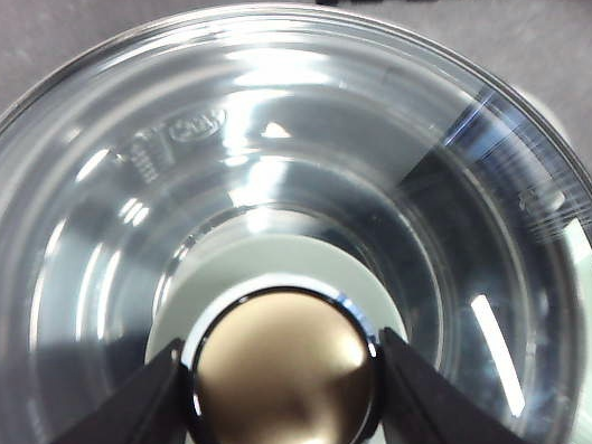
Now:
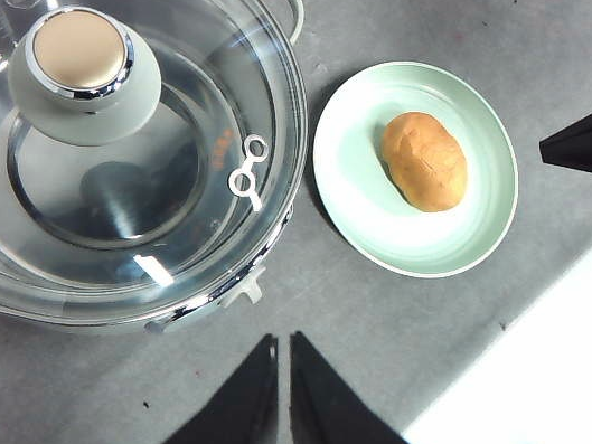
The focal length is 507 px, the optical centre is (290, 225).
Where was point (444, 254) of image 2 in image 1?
out of view
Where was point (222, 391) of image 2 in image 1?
on the gripper
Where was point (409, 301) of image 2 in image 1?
out of view
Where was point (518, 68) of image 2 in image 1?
out of view
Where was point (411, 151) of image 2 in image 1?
out of view
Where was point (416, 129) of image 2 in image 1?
out of view
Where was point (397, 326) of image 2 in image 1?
out of view
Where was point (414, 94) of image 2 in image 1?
out of view
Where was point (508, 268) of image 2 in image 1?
out of view
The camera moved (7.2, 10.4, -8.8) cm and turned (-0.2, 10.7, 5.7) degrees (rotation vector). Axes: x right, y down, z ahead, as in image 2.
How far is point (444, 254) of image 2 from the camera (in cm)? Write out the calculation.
Same point in image 1: out of view, so can't triangulate
Depth by eye ≈ 47.2 cm
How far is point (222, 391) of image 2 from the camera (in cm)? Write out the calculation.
Same point in image 1: it moves with the camera, so can't triangulate
Depth by eye ≈ 9.6 cm
